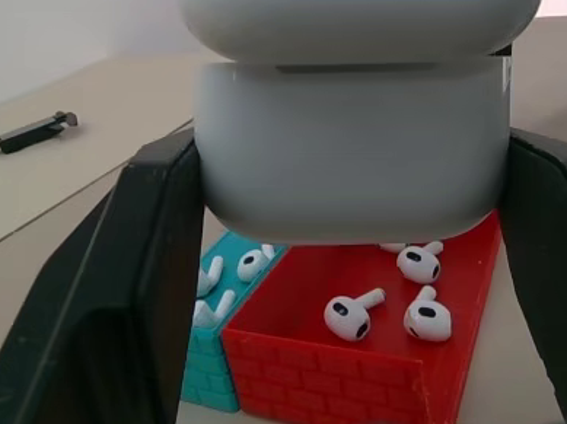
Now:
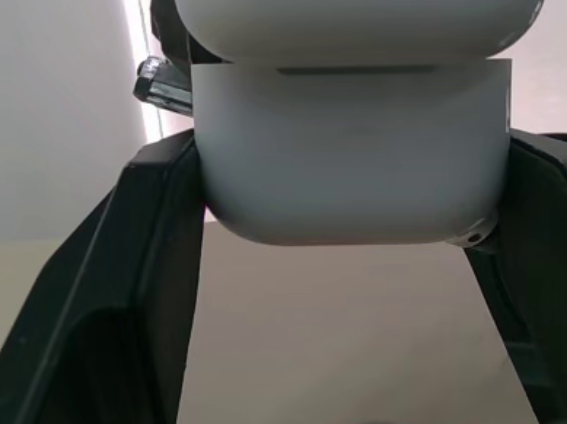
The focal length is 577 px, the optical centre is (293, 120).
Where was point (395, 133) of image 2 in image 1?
moved
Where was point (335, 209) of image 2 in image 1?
moved
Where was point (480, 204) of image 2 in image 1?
on the gripper
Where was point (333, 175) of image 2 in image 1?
moved
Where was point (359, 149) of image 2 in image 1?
moved
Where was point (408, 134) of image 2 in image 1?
moved
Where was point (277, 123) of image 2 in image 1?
moved
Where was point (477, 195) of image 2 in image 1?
on the gripper
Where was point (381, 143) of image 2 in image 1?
moved
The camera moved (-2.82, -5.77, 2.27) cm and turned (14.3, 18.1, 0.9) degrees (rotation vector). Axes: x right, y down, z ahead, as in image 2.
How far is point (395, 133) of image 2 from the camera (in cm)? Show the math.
Match in image 1: it moved, so can't triangulate
Depth by eye: about 8.4 cm
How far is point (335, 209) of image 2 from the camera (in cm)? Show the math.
Match in image 1: it moved, so can't triangulate
Depth by eye: about 8.7 cm
